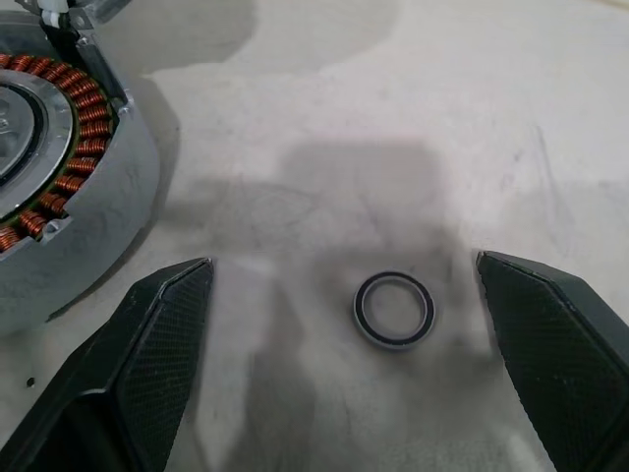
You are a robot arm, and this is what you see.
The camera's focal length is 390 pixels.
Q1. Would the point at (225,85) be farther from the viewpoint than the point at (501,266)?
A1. yes

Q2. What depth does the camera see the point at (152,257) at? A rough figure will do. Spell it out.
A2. eleven centimetres

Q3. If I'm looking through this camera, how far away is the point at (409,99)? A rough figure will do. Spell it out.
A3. fourteen centimetres

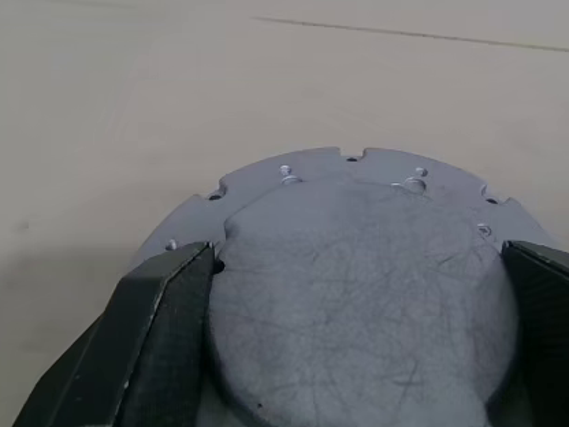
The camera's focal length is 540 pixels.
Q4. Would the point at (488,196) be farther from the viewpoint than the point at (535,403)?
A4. yes

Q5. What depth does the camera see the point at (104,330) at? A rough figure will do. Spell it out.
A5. seven centimetres

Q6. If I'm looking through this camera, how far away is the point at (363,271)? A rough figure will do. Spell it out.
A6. ten centimetres

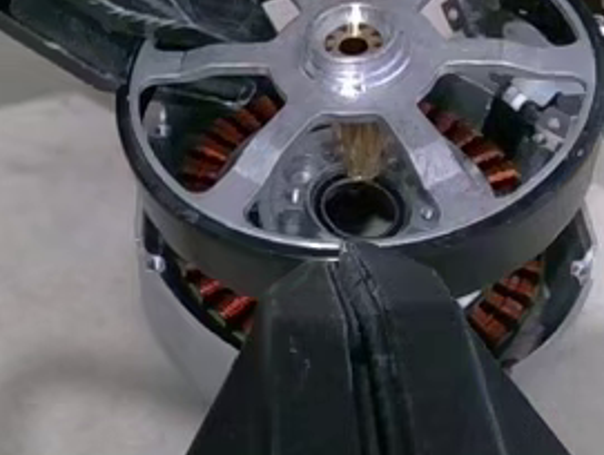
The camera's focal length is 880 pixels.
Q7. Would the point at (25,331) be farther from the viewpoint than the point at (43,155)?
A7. no

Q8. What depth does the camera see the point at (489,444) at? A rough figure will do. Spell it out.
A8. seven centimetres

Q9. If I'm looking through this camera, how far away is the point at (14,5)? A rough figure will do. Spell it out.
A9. sixteen centimetres

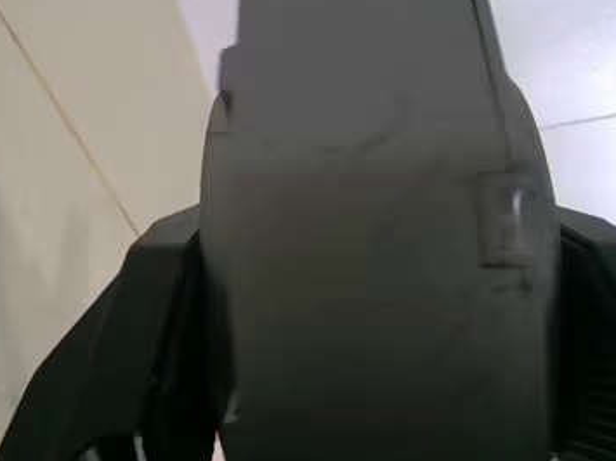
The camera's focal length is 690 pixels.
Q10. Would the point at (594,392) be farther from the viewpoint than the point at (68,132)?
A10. no

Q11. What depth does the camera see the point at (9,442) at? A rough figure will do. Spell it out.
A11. six centimetres

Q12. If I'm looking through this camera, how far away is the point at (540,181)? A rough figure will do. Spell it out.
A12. seven centimetres

